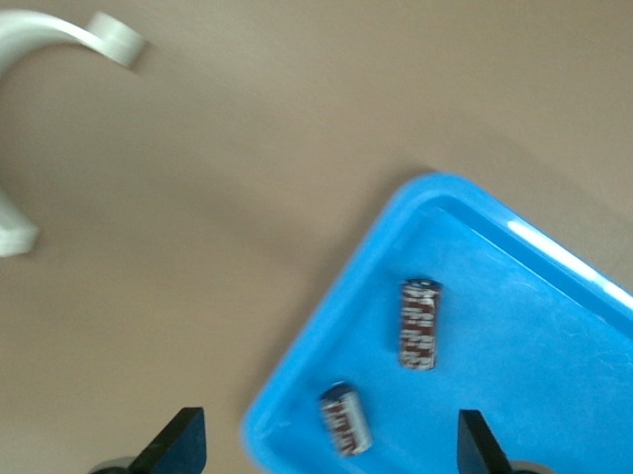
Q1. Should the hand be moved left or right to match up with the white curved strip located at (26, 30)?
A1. Left

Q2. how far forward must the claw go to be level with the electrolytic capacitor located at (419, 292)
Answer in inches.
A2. ~5.1 in

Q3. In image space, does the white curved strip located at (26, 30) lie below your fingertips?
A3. No

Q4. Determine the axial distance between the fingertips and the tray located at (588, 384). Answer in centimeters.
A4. ~15.7 cm

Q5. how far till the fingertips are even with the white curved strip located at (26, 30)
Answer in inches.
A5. ~5.8 in

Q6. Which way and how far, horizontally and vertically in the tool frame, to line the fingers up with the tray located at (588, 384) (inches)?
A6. Right by 7.3 in, then down by 1.5 in

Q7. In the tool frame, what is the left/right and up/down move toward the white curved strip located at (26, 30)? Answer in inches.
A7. Left by 8.6 in, then up by 8.5 in

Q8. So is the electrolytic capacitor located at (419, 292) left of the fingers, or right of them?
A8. Right

